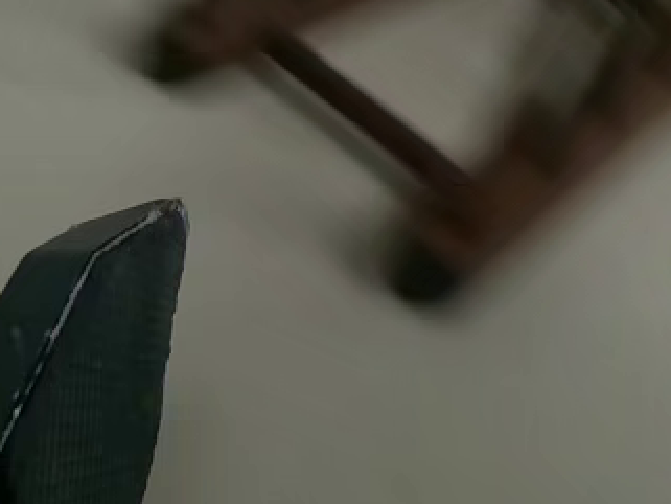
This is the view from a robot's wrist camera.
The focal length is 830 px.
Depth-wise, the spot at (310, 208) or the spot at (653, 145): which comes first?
the spot at (310, 208)
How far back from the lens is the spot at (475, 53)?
roughly 281 millimeters
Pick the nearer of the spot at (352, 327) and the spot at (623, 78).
the spot at (352, 327)
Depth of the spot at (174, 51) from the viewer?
roughly 230 millimeters
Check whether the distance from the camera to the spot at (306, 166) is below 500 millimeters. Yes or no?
yes
